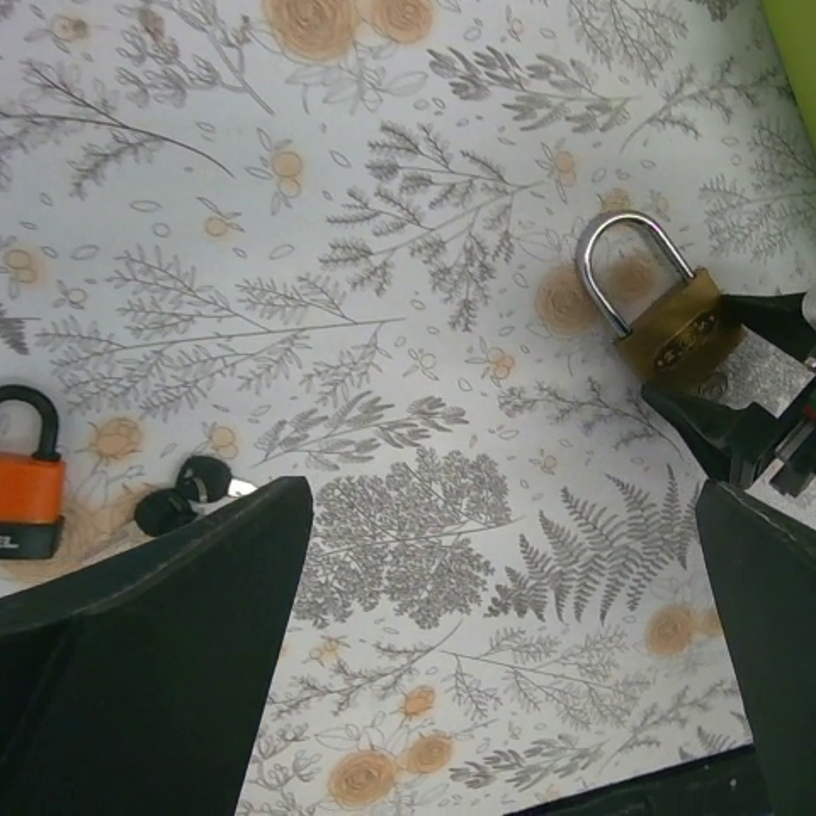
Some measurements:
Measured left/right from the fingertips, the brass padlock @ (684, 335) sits 0.098 m to the right.
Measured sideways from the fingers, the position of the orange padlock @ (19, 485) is 0.204 m to the left.
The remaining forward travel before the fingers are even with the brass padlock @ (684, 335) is 0.192 m.
